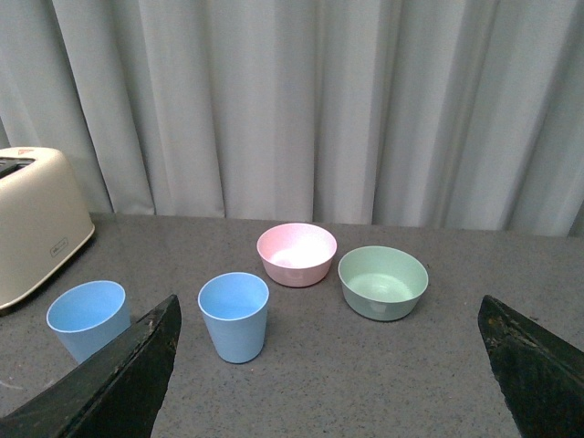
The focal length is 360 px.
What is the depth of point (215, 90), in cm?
60.4
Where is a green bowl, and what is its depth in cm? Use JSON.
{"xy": [384, 280], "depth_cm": 53.6}
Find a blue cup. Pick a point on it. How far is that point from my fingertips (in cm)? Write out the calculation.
Where the fingertips would meet: pixel (321, 305), depth ≈ 10.0 cm
Blue cup: pixel (232, 298), depth ≈ 43.3 cm
Ahead = object depth - fingertip depth = 43.3 - 10.0 = 33.3 cm
Right of the fingertips ≈ -8.0 cm
Down from the fingertips ≈ 6.7 cm
Straight-line distance = sqrt(ahead^2 + right^2 + down^2) = sqrt(33.3^2 + (-8.0)^2 + 6.7^2) = 34.9 cm
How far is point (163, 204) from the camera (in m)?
0.72
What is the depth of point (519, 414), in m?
0.09
